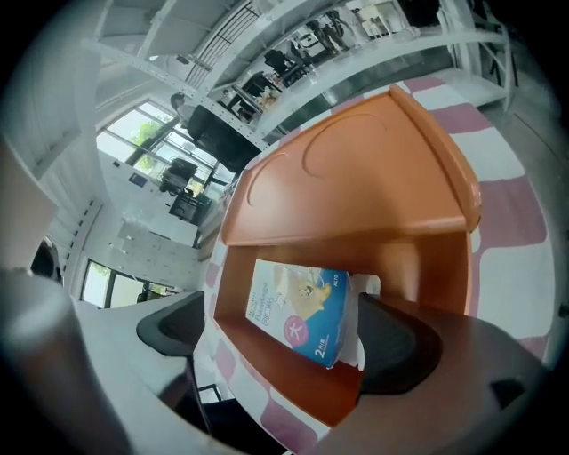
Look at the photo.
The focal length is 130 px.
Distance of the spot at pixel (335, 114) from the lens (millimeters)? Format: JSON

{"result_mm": 117}

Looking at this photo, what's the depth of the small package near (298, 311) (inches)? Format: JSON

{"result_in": 4.9}

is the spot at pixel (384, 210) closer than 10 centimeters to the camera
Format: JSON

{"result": true}

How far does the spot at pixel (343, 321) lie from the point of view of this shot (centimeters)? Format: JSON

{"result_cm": 9.4}

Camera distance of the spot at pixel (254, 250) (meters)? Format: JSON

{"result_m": 0.228}

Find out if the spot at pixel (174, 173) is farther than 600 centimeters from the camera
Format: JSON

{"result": false}

